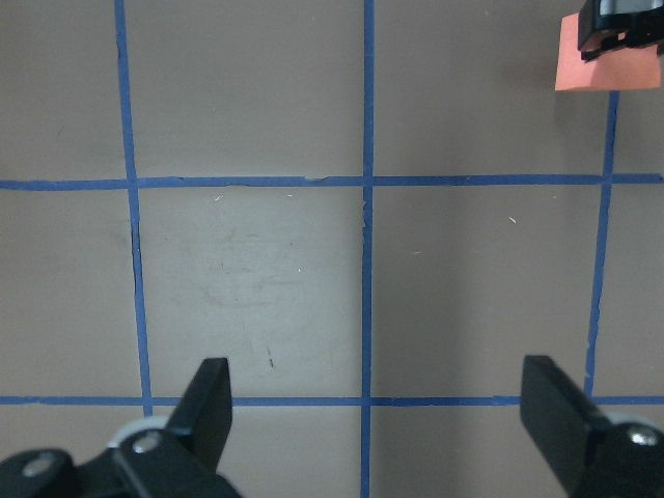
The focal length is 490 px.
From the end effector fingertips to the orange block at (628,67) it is 0.372 metres.
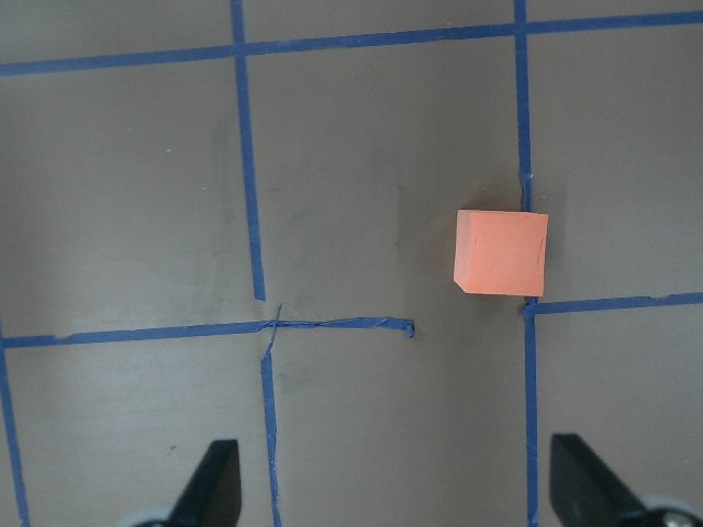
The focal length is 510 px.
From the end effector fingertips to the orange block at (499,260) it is 0.252 metres.
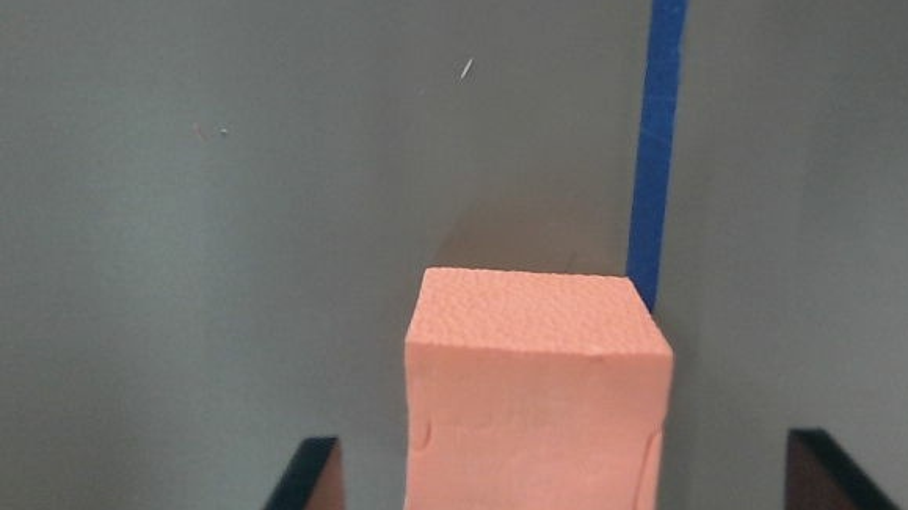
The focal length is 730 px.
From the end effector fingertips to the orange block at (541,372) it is 0.019 metres.
